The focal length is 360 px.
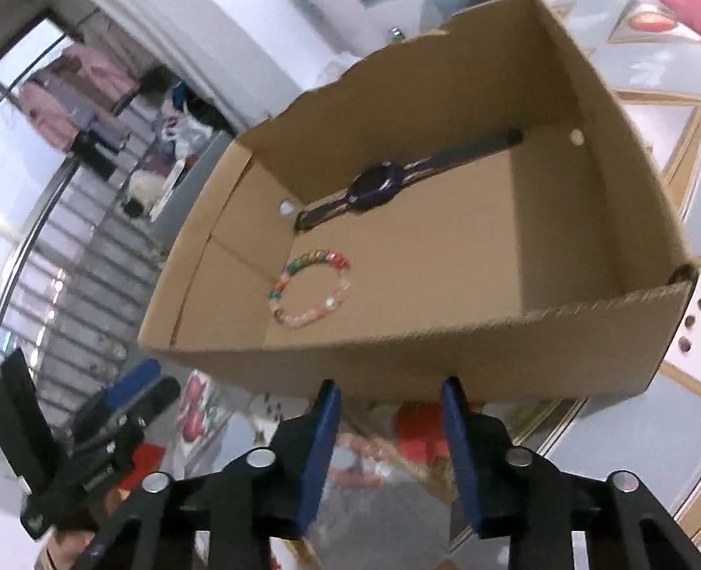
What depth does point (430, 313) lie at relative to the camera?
21.6cm

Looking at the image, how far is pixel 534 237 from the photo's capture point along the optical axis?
7.56 inches

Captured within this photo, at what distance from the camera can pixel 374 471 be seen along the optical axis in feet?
0.60

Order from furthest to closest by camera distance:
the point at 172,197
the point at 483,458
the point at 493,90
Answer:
the point at 172,197 > the point at 493,90 > the point at 483,458

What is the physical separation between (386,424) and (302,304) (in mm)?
130

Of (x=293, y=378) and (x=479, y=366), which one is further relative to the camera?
(x=293, y=378)

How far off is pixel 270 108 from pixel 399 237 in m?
1.74

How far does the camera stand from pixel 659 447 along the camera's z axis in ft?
0.36

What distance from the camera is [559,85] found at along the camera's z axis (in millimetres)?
193

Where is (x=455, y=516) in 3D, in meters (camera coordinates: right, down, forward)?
(0.049, 0.114, 0.145)

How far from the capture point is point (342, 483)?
193 mm

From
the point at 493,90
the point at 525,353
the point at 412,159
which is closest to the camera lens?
the point at 525,353

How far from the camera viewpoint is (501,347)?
3.80 inches

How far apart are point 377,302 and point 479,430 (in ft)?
0.54

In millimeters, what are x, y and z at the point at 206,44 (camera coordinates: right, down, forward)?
(-724, -1141, 1328)

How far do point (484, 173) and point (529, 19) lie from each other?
12.2 cm

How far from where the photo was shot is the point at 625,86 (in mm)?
190

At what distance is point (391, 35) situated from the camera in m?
1.59

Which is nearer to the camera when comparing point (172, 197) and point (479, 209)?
point (479, 209)

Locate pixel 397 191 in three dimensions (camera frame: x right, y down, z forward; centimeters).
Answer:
(3.7, -7.7, 28.4)

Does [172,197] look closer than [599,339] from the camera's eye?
No

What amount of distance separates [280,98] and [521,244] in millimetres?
1767

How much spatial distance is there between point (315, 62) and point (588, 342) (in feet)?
6.41
